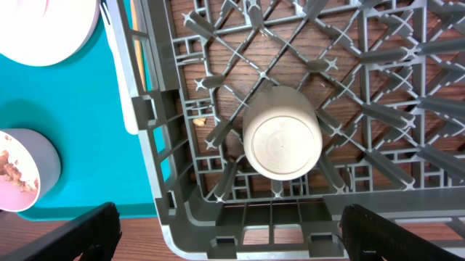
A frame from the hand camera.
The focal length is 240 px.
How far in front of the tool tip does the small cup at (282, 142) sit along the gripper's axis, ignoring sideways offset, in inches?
About 3.1 in

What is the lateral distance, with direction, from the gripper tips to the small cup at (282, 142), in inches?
1.5 in to the right

